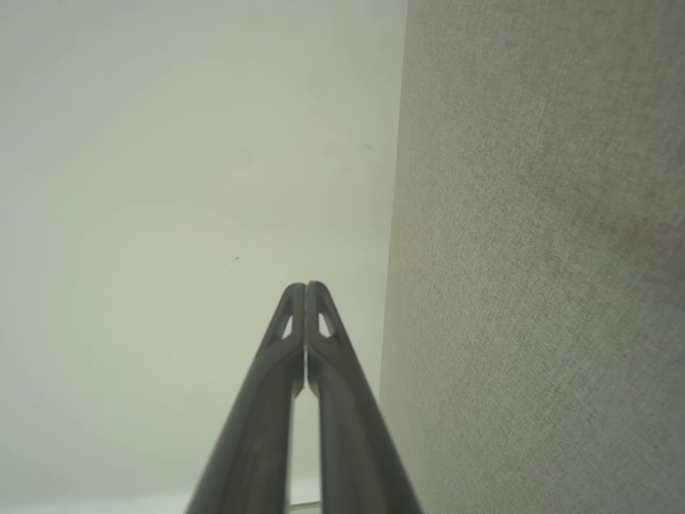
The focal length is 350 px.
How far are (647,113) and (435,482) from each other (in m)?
0.368

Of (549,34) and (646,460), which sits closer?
(646,460)

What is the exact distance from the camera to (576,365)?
170 mm

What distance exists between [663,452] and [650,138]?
119 mm

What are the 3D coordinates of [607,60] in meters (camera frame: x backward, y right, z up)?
(-0.147, 0.106, 0.079)

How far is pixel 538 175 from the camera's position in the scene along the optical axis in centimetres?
19.2

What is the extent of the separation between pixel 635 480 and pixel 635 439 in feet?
0.061

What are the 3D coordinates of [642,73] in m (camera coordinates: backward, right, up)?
(-0.134, 0.110, 0.067)

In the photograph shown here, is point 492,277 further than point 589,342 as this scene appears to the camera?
Yes

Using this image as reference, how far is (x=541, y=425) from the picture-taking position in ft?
0.637

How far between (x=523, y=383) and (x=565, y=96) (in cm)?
15.6

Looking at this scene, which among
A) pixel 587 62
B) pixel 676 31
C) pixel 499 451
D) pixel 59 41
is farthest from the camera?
pixel 59 41

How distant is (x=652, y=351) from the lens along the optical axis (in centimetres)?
13.4

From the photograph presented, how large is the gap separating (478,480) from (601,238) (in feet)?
0.709

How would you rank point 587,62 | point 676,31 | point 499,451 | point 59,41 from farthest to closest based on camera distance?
1. point 59,41
2. point 499,451
3. point 587,62
4. point 676,31

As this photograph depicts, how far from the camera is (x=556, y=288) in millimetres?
181

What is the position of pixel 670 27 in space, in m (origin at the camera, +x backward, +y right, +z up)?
(-0.122, 0.111, 0.077)

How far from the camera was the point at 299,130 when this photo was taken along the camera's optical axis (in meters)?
0.491

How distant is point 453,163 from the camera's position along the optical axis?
28.8 cm

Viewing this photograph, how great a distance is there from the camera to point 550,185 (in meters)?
0.183

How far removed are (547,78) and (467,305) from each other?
0.157 meters

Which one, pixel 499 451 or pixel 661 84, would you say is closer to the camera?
pixel 661 84

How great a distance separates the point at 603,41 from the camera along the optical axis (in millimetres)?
148
